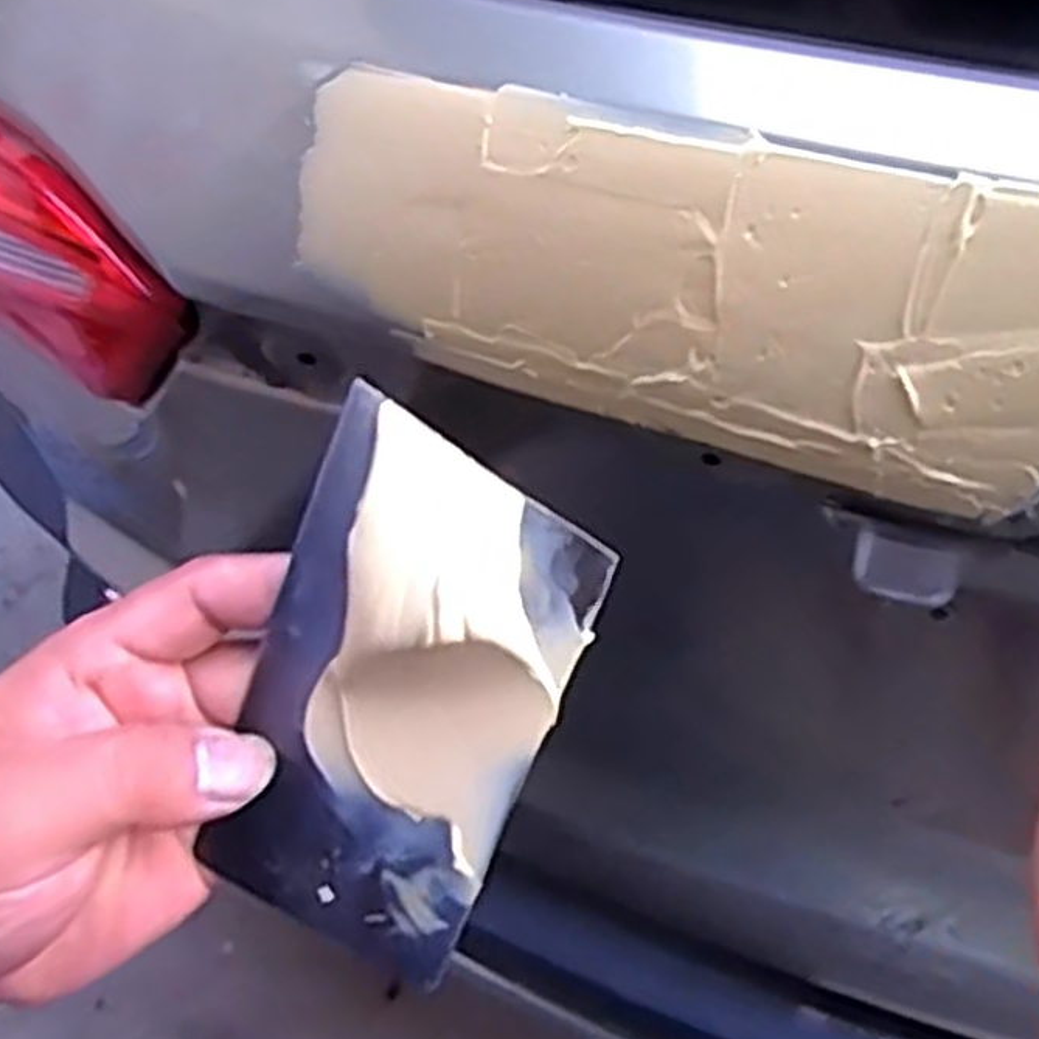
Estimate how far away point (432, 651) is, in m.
0.256
